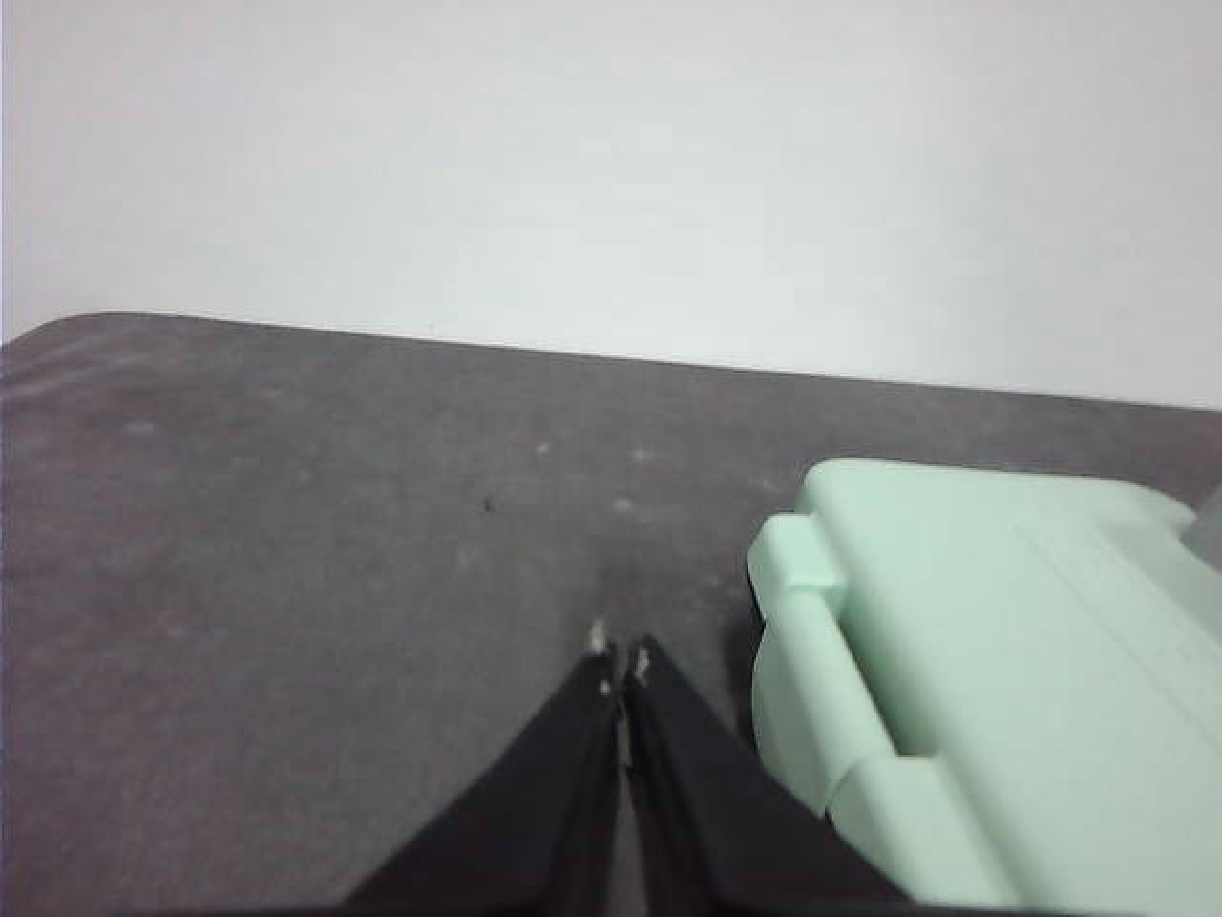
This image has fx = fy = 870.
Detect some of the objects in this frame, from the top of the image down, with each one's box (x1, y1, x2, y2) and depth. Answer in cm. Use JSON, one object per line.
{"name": "gray object", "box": [2, 315, 1222, 917], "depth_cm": 37.2}
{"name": "light green plastic box", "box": [748, 460, 1222, 917], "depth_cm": 23.2}

